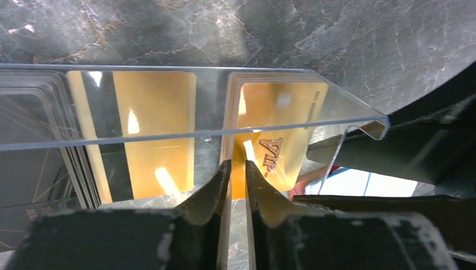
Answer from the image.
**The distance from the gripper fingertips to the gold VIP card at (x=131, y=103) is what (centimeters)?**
6.9cm.

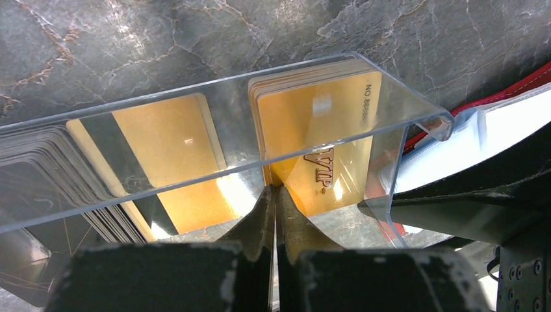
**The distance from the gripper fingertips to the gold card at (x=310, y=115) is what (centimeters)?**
4.8cm.

